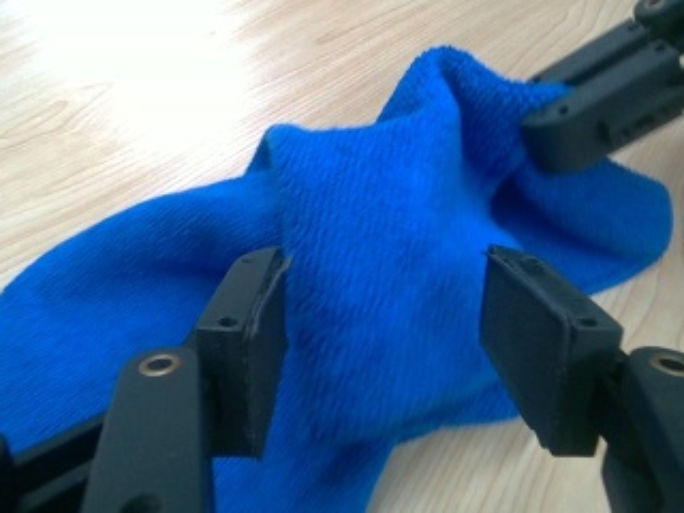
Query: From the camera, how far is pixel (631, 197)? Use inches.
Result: 6.5 inches
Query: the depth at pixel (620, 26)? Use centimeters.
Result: 15.0 centimeters
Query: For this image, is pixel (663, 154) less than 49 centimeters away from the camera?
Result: Yes
